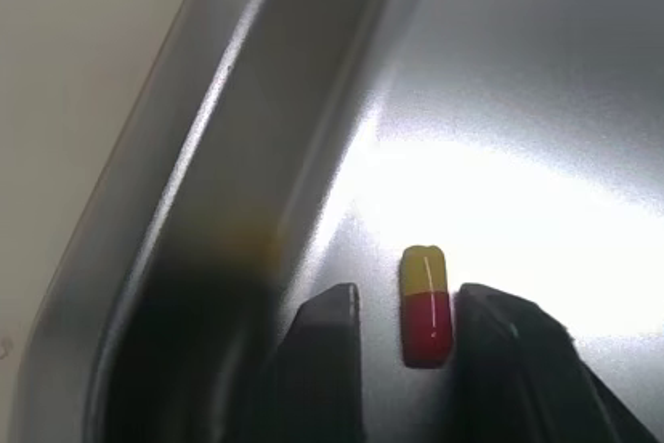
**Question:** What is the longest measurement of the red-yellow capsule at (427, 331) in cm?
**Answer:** 2.0

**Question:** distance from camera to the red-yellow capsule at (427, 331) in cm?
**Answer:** 10.2

